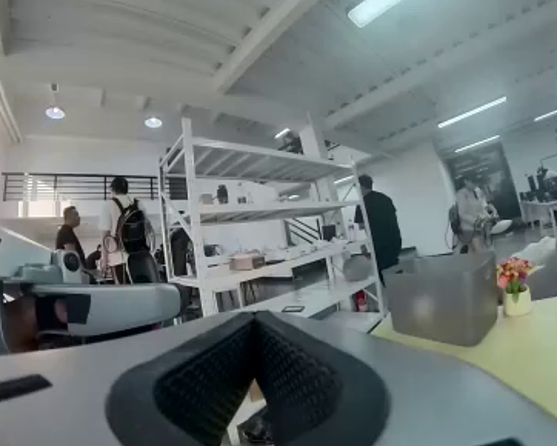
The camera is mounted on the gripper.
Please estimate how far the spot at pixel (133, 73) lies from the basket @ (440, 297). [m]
Straight line: 2.60 m.

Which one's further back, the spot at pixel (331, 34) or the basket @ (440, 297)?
The spot at pixel (331, 34) is the more distant one.

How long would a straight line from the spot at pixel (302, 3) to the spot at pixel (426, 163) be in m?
Roughly 5.61 m in a straight line.

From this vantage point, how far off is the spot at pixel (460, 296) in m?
I'd say 0.60 m.

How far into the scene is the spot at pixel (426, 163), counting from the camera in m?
Maybe 5.46 m.

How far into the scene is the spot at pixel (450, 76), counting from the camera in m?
I'd estimate 2.65 m.

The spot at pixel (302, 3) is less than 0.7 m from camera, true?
no

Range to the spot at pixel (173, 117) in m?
The depth is 7.84 m.

